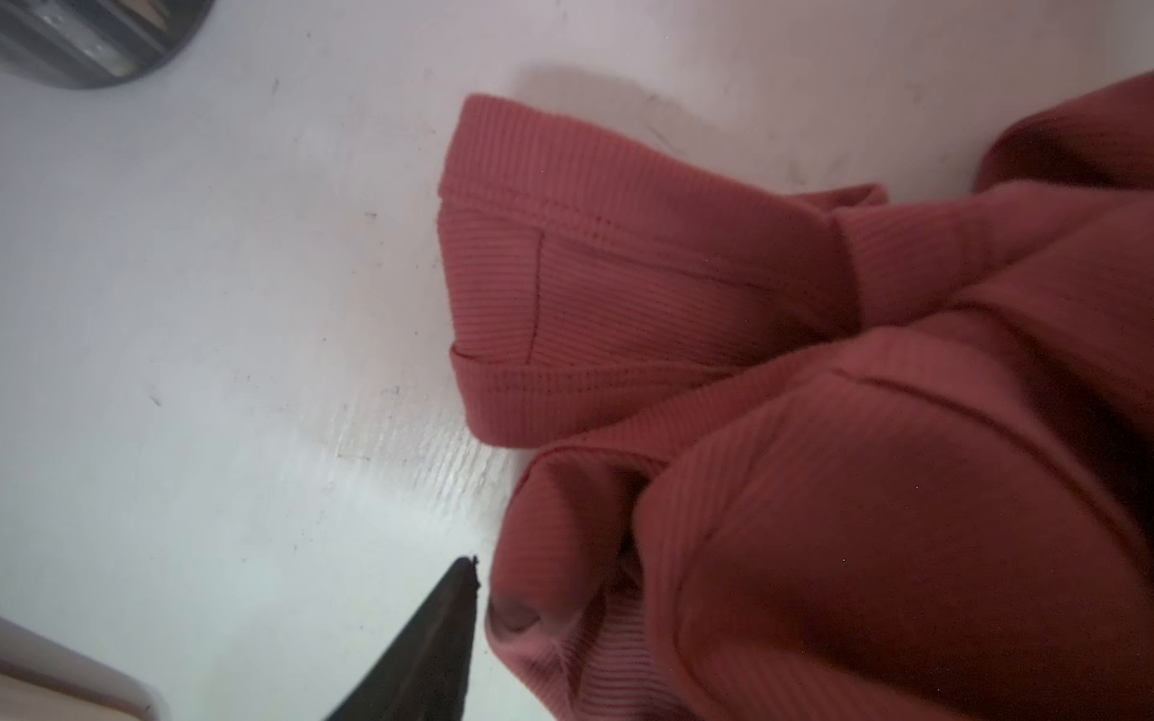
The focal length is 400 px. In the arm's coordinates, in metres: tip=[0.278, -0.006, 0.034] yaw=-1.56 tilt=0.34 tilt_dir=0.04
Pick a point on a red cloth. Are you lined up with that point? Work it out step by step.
Red cloth: at (727, 587)
Spot straight below the gripper: (576, 526)
Error right in the picture ≈ 0.024 m
Error up in the picture ≈ 0.020 m, after correcting for the viewing angle (in raw pixels, the point is below the landing spot)
Picture right, in the arm's axes = (cos(yaw), sin(yaw)) = (cos(-1.56), sin(-1.56)) = (0.011, -1.000)
Picture up, in the arm's axes = (-sin(yaw), cos(yaw)) = (1.000, 0.011)
Move = error right × picture right + error up × picture up = 0.024 × (0.011, -1.000) + 0.020 × (1.000, 0.011) = (0.020, -0.024) m
New position = tip + move = (0.278, -0.006) + (0.020, -0.024) = (0.298, -0.030) m
Length of the move = √(0.020² + (-0.024)²) = 0.031 m
Lined up (within 0.02 m)? 0.031 ≥ 0.02, so no
